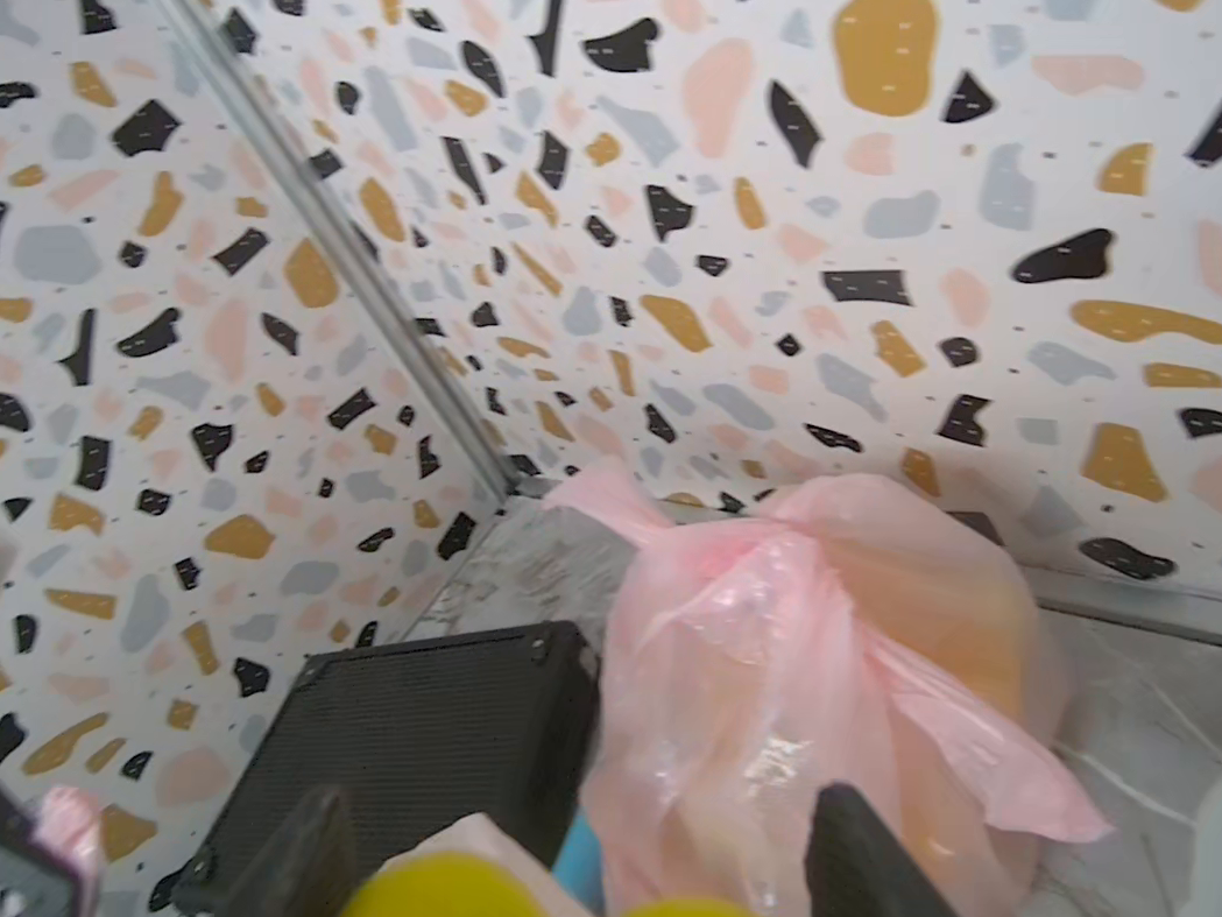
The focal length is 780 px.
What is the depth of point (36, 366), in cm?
65.8
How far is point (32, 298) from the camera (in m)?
0.656
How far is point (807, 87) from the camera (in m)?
0.420
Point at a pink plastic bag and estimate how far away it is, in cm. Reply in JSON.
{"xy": [823, 641], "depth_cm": 34.0}
